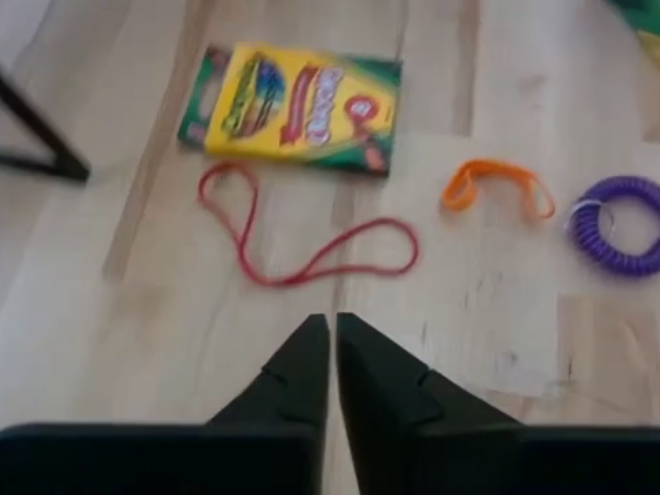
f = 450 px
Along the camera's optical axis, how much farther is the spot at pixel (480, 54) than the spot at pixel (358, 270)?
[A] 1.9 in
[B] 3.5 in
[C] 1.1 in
A
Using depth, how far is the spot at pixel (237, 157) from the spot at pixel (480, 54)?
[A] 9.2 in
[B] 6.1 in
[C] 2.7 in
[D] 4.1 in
B
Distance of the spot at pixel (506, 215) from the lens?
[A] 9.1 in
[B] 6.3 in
A
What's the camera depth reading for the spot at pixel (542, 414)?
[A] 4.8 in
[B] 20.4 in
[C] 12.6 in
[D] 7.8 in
D
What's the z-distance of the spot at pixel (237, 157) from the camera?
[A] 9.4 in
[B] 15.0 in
A
